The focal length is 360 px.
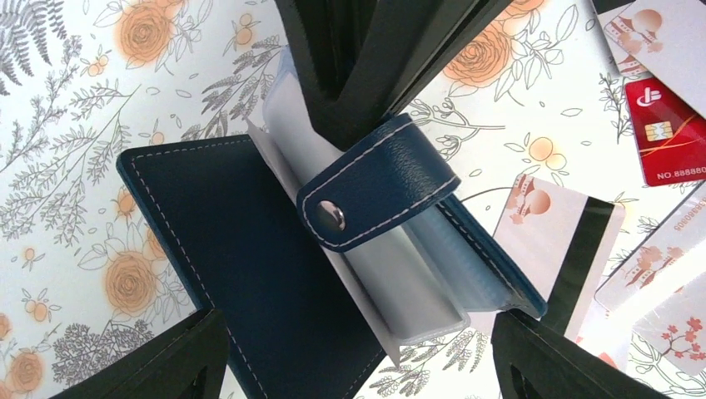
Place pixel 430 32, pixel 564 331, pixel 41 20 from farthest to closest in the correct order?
pixel 41 20 → pixel 564 331 → pixel 430 32

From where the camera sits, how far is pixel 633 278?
174 mm

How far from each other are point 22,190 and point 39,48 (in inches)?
4.23

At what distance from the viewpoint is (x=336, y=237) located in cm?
9.3

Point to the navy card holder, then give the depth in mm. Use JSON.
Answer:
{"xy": [225, 248], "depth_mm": 106}

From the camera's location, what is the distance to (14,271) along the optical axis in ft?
0.85

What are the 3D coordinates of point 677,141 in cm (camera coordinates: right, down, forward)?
(15.8, -2.8, 17.4)

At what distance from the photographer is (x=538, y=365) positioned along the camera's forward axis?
0.07 metres

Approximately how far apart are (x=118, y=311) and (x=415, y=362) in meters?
0.20

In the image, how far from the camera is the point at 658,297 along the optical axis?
0.17 meters

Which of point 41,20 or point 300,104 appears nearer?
point 300,104

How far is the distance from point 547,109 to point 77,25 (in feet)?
1.06

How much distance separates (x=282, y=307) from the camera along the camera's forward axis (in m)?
0.11

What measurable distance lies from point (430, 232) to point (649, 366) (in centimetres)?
16.0

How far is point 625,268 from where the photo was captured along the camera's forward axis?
0.17 m

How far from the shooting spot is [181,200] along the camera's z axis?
105 mm

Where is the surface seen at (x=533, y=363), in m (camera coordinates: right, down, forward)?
(0.037, 0.034, 0.073)

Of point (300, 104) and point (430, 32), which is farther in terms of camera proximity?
point (300, 104)
